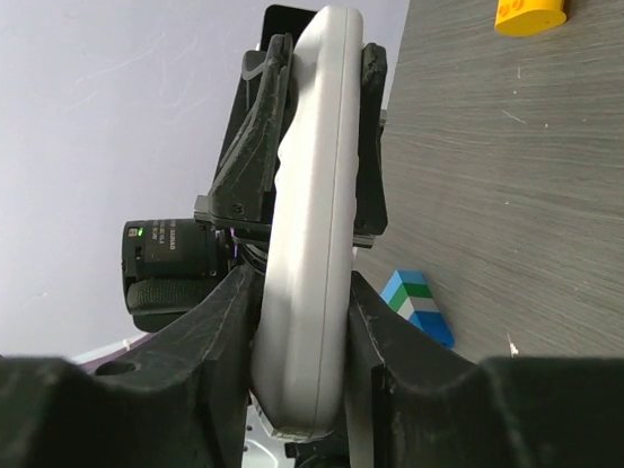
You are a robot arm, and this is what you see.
point (398, 261) depth - 23.4 inches.
distant one of point (590, 116), point (459, 103) - Point (459, 103).
d_depth(point (193, 24), point (589, 231)) - 11.0 inches.
point (340, 55) range from camera - 5.6 inches.
range to point (368, 289) - 4.9 inches.
est. distance point (590, 116) to point (368, 289) - 12.9 inches.
